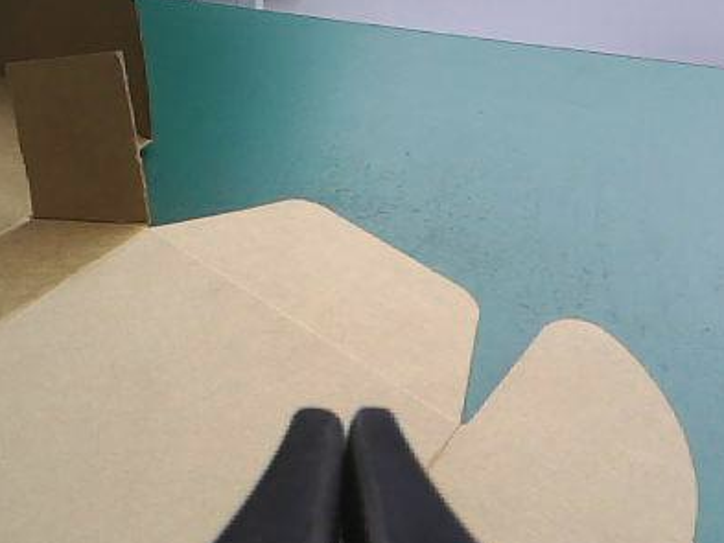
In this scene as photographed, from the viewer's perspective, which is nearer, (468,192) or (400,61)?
(468,192)

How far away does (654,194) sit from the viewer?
1.916 ft

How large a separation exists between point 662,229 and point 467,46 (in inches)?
10.65

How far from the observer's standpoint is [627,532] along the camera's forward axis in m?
0.369

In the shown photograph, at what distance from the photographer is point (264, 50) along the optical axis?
0.705 m

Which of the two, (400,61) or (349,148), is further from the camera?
(400,61)

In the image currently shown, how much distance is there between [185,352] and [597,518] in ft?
0.635

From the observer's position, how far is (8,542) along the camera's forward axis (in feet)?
1.098

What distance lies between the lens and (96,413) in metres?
0.388

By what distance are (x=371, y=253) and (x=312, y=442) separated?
0.397 m

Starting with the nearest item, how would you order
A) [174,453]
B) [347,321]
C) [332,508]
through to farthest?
[332,508]
[174,453]
[347,321]

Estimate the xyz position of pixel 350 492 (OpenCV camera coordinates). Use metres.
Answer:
(-0.001, 0.024, 0.098)

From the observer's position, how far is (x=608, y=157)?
2.028 feet

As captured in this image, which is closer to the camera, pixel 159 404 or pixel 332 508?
pixel 332 508

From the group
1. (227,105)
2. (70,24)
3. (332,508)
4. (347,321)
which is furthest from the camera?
(227,105)

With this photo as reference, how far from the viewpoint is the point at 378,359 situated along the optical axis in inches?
17.10

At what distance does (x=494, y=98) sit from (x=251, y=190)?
226mm

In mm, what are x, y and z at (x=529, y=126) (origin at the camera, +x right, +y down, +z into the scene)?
(118, -103, 645)

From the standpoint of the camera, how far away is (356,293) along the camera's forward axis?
18.64 inches

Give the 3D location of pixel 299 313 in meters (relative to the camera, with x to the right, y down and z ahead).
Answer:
(-0.031, 0.021, 0.456)

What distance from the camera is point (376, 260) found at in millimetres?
498

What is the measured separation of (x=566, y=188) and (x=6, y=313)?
1.119 ft

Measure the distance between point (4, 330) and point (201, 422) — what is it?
10.8 cm
